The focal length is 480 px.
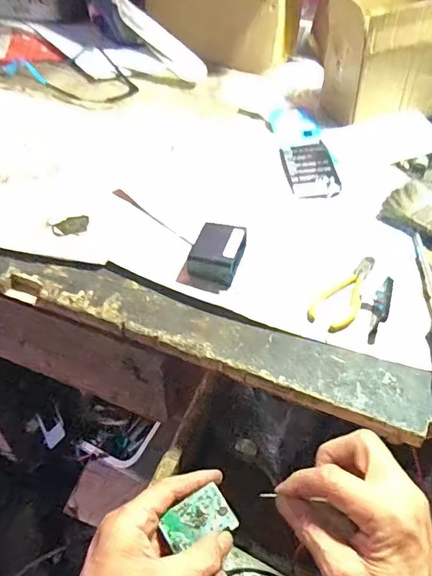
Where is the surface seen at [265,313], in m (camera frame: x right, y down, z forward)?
(0.042, 0.022, 0.402)

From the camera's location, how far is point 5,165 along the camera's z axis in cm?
54.2

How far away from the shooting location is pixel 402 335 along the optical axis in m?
0.388

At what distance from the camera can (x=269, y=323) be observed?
39.4cm

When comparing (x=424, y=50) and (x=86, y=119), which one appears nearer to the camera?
(x=424, y=50)

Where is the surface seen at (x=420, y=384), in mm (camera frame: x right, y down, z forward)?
(159, 75, 358)

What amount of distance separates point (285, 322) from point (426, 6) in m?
0.377

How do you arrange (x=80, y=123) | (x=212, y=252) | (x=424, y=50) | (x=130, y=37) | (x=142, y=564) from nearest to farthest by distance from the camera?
(x=142, y=564) → (x=212, y=252) → (x=424, y=50) → (x=80, y=123) → (x=130, y=37)

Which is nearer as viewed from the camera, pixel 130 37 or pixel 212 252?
pixel 212 252

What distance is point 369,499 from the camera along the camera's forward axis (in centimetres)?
28.3

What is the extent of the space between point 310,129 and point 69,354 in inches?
15.46

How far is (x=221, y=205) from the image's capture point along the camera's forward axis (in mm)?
501

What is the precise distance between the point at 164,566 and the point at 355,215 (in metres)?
0.367

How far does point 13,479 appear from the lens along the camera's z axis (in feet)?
3.199

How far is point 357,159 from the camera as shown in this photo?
1.804 feet

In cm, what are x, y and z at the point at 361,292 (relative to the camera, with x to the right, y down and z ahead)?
(13.0, 0.4, 41.4)

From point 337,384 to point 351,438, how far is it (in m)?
0.042

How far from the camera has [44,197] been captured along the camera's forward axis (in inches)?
19.67

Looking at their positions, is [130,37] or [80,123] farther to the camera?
[130,37]

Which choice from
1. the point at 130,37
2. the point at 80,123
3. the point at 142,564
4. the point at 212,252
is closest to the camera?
the point at 142,564

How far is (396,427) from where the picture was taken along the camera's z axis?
0.335 metres

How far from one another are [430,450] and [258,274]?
0.739 feet

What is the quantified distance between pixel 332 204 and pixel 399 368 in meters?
0.208
